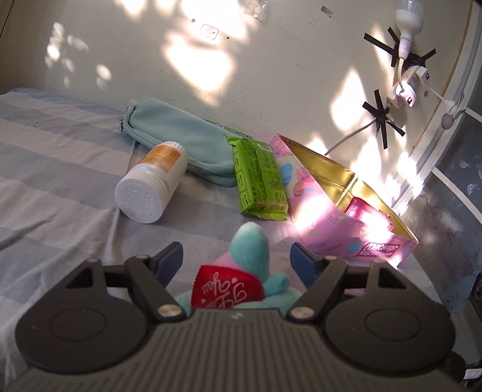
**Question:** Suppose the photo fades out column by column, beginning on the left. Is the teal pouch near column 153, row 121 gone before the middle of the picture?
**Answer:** yes

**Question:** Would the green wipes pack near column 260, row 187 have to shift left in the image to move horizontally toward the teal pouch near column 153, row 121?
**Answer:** yes

